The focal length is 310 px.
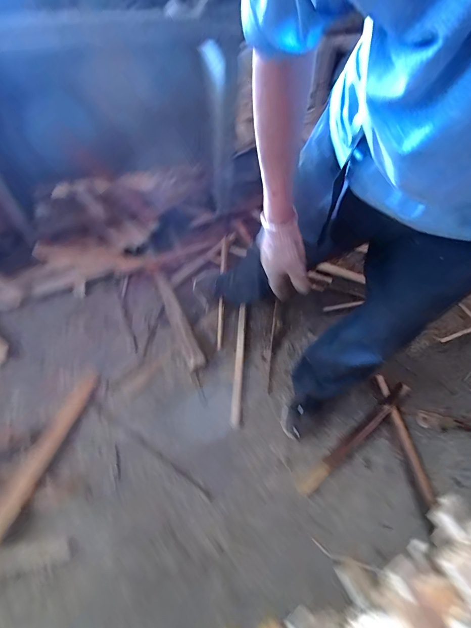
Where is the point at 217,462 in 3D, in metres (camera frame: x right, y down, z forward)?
(-0.053, 0.441, 0.923)

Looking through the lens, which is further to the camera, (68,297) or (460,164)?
(68,297)

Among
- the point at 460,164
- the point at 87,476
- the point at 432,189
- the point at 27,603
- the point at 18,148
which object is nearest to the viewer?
the point at 460,164

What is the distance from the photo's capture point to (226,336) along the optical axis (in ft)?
3.799

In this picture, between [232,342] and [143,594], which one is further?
[232,342]

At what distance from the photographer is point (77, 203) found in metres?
1.375

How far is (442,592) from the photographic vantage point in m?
0.455

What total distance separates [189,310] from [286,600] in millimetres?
900

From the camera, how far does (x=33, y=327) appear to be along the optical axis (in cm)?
113.5

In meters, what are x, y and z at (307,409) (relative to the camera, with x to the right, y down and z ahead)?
(0.228, 0.303, 0.984)

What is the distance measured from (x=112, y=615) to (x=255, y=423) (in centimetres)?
55.3

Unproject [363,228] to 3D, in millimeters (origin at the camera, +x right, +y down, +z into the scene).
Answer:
(258, -173, 626)

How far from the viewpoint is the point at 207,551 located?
783mm

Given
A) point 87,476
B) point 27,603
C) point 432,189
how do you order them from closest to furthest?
point 432,189 < point 27,603 < point 87,476

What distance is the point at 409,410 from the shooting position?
3.404 feet

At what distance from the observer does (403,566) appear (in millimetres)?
526

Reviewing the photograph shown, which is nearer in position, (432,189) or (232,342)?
(432,189)

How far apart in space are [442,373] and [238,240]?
0.967 metres

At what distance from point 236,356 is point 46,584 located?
75.9 cm

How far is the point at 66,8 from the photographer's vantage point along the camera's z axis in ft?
2.640

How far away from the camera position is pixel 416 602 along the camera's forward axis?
0.462 metres

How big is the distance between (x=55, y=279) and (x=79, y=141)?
0.542 meters

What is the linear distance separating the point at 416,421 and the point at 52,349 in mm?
1269
